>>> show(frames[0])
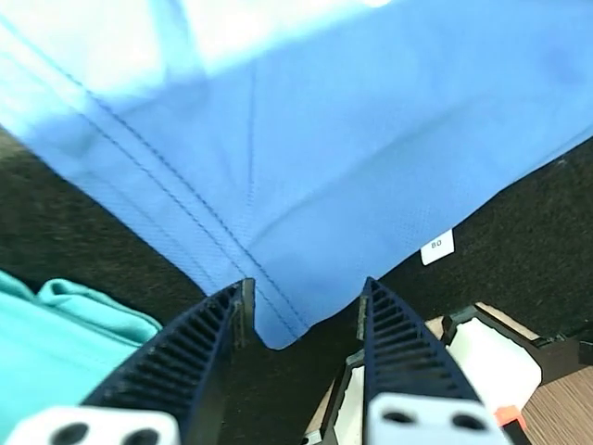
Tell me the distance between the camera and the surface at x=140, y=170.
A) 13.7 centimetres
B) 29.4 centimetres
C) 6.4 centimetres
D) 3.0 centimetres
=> A
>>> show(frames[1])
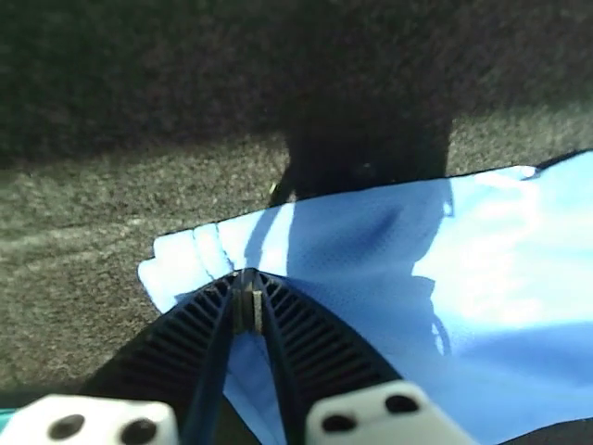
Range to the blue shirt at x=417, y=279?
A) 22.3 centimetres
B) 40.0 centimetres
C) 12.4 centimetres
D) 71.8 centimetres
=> C
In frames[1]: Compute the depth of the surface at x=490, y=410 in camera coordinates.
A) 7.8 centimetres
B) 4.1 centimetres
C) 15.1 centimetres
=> C
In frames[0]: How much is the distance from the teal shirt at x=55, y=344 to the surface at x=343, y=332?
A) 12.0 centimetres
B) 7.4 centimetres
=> A
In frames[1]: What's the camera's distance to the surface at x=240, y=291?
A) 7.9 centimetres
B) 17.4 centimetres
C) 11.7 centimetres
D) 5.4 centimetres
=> C
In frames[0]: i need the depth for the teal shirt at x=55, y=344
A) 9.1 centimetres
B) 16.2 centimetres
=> B
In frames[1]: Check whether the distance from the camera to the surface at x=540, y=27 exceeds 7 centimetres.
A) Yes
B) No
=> A
